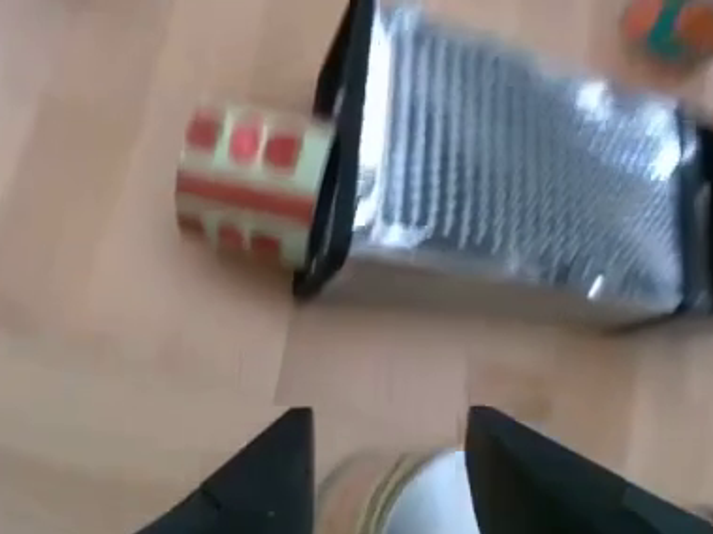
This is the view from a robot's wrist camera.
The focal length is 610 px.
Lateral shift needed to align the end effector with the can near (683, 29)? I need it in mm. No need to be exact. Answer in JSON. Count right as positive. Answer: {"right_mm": 188}
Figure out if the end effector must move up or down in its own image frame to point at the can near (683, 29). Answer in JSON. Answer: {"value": "up"}
